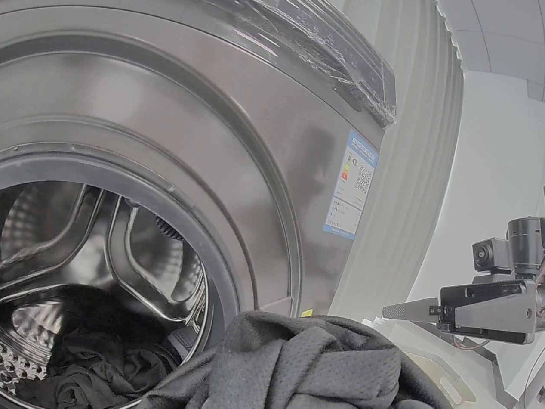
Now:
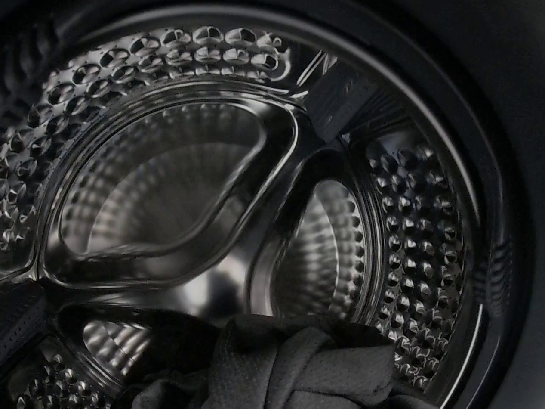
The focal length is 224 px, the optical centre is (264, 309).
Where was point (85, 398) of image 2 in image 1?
[26, 370]
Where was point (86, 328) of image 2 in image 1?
[14, 316]
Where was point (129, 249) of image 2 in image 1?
[28, 250]
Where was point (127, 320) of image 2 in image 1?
[40, 301]
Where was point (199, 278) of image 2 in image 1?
[78, 257]
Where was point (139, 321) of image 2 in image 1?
[48, 300]
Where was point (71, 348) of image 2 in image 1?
[7, 335]
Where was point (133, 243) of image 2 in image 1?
[30, 245]
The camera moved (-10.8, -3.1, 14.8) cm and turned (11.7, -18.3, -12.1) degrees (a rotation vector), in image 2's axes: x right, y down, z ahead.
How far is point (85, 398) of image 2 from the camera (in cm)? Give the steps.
Same point in image 1: (26, 370)
Lens distortion: too large to triangulate
Estimated depth ≈ 25.8 cm
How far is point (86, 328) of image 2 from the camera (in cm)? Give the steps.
Same point in image 1: (14, 316)
Lens distortion: too large to triangulate
Estimated depth ≈ 27.2 cm
